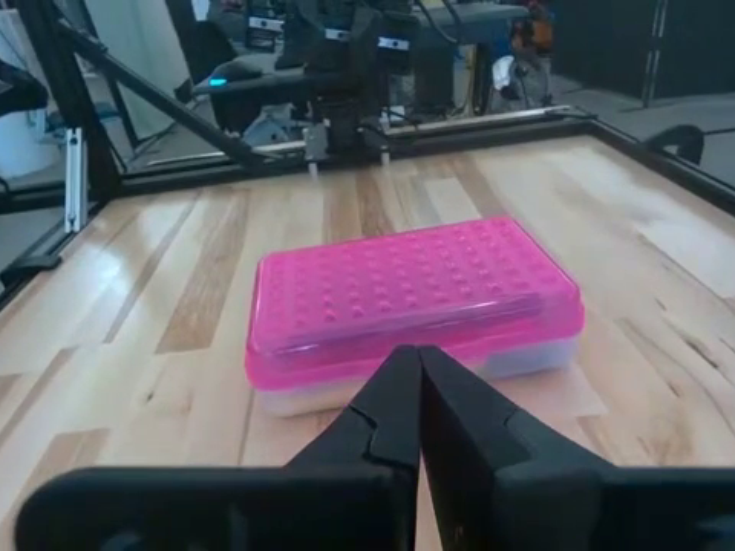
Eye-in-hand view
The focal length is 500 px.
what depth is the spot at (x=594, y=351) at
=> ~338 mm
what depth is the spot at (x=672, y=185) at
=> ~550 mm
what depth is the spot at (x=156, y=164) at
=> ~805 mm
what depth is the spot at (x=205, y=426) at
=> ~321 mm
what depth is the spot at (x=567, y=267) at
=> ~433 mm
what depth is the spot at (x=316, y=383) at
=> ~298 mm
How far is the spot at (x=573, y=406) from me, looking through this camera?
=> ~299 mm
